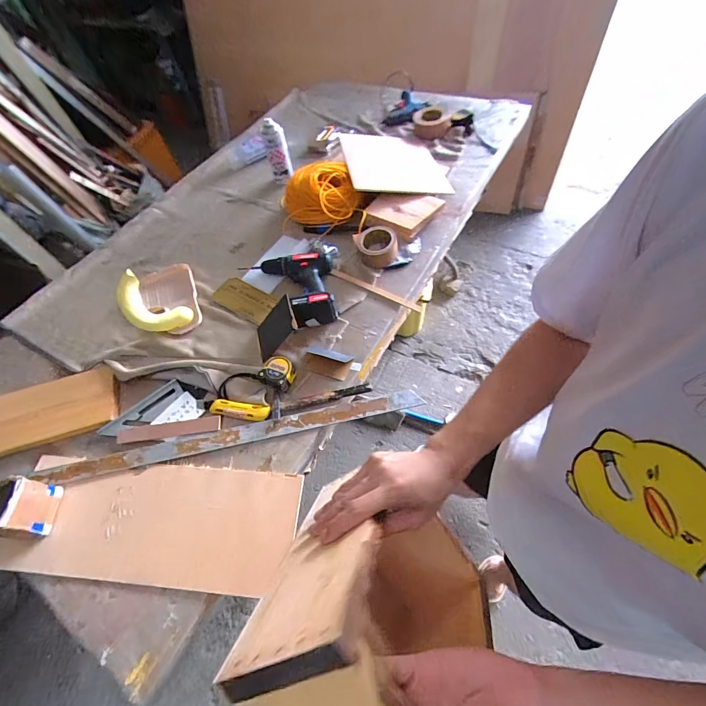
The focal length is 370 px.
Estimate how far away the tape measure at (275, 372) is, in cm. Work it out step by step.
Endpoints: (263, 363), (294, 380)
Real span ≈ 7.6 cm
Apparent span = √((294 − 263)² + (380 − 363)²) = 35 px
Distance from the camera = focal length × real span ÷ apparent span = 370 × 7.6 ÷ 35 = 80.3 cm
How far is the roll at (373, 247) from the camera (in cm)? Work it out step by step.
Endpoints: (354, 244), (398, 244)
Real span ≈ 11.2 cm
Apparent span = 398 − 354 = 44 px
Distance from the camera = focal length × real span ÷ apparent span = 370 × 11.2 ÷ 44 = 94.2 cm
